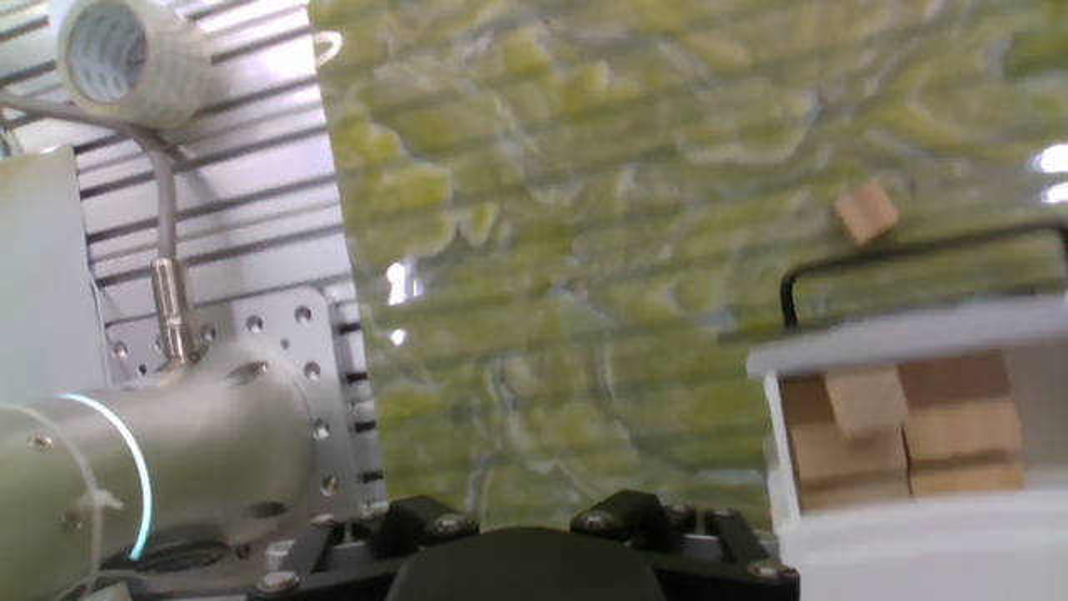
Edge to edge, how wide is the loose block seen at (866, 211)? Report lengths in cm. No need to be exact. 3
